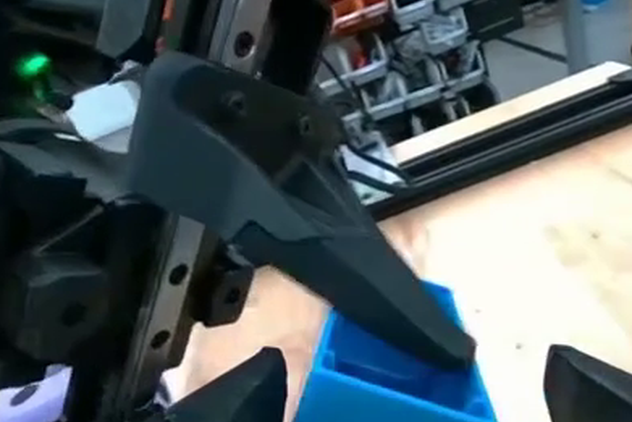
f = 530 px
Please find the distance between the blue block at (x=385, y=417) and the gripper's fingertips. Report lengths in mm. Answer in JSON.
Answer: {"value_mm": 21}
